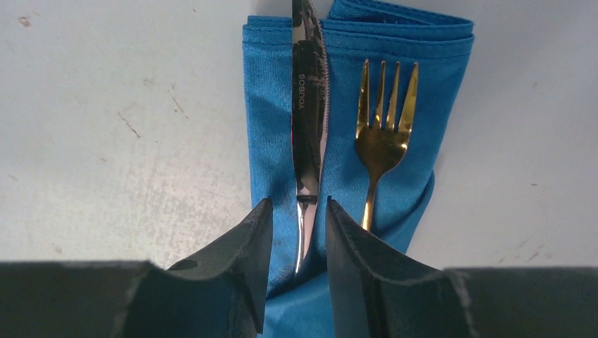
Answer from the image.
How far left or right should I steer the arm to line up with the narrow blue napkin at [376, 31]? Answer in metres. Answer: right by 0.03 metres
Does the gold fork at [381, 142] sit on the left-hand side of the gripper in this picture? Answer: no
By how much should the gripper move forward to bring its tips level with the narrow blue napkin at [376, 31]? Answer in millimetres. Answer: about 37 millimetres
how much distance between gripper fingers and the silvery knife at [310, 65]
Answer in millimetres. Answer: about 66 millimetres
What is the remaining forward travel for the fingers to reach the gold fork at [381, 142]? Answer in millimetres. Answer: about 18 millimetres
